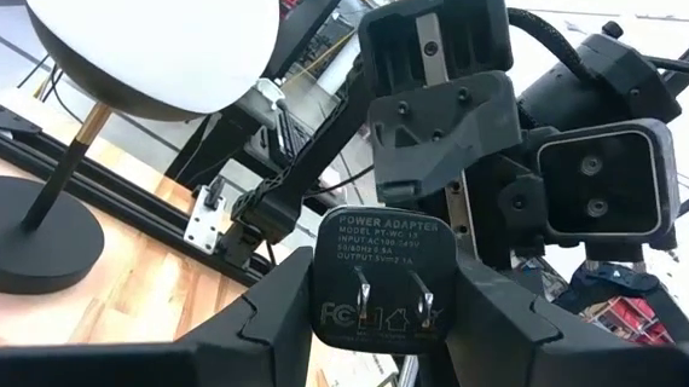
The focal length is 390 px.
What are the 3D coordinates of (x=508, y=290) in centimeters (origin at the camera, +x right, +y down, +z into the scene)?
(3.2, 1.9, 7.7)

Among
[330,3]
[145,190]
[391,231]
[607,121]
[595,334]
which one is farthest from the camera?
[330,3]

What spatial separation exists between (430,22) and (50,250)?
44.0 centimetres

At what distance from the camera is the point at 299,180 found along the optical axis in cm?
57.8

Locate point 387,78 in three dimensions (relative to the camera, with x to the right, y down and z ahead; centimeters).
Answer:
(2.0, -5.4, 18.4)

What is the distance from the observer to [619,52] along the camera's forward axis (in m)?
0.207

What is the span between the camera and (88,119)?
369 millimetres

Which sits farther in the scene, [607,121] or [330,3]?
[330,3]

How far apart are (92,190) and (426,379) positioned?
0.526 m

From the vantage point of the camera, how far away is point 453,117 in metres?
0.154

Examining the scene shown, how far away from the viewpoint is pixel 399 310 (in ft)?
0.277

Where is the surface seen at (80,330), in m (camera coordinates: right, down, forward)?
(-0.267, 0.139, 0.388)

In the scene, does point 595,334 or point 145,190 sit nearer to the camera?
point 595,334

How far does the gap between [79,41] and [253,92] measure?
71.9 centimetres

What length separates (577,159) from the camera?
0.172 meters

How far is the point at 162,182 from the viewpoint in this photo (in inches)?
27.30

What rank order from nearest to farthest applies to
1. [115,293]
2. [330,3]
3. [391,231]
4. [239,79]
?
[391,231] < [239,79] < [115,293] < [330,3]

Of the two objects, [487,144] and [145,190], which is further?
[145,190]

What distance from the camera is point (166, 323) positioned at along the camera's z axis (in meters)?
0.467

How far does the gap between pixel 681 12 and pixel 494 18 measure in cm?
378.7

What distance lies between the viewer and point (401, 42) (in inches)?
7.11

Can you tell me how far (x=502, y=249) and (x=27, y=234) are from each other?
1.504 ft

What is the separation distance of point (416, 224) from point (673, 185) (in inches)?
5.70
